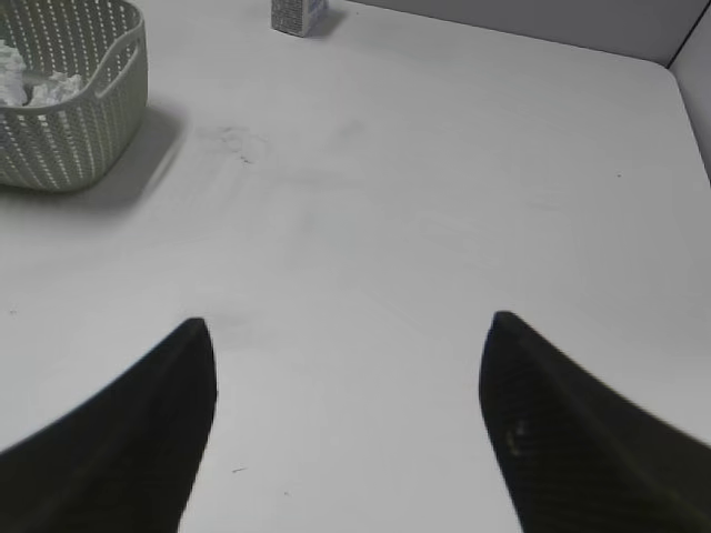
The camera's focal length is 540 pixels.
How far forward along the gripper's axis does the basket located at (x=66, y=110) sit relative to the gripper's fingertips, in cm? 25.2 centimetres
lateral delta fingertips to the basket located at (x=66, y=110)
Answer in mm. 174 millimetres left
